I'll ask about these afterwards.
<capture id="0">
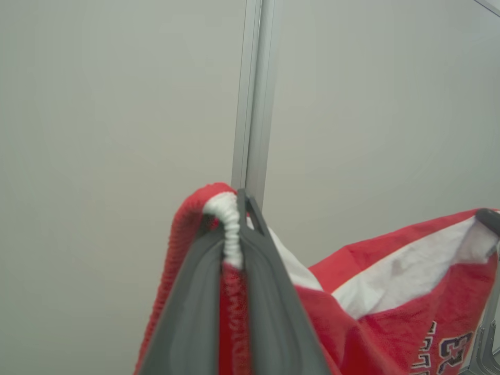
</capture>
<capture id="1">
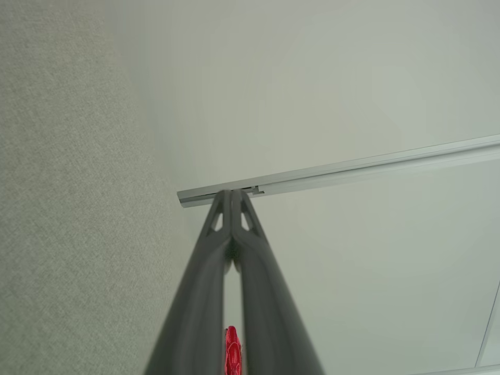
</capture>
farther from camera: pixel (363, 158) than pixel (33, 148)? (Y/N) Y.
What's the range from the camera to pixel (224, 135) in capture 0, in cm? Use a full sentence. Pixel (224, 135) in capture 0 sits 43.4 cm from the camera.
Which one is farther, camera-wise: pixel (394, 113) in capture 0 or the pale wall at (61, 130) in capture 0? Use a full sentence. Measured from the camera, the farther of pixel (394, 113) in capture 0 and the pale wall at (61, 130) in capture 0 is pixel (394, 113) in capture 0.
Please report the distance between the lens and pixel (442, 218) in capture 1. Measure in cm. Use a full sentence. Pixel (442, 218) in capture 1 has a depth from the camera of 75.2 cm.
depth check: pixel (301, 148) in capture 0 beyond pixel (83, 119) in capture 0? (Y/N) Y.
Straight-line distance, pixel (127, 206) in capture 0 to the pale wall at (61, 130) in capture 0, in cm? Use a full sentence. distance from pixel (127, 206) in capture 0 to the pale wall at (61, 130) in capture 0 is roughly 13.8 cm
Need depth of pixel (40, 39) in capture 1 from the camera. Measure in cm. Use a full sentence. Seen from the camera, pixel (40, 39) in capture 1 lies at a depth of 19.5 cm.
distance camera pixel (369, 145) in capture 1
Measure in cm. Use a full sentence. Looking through the camera, pixel (369, 145) in capture 1 is about 69.7 cm away.
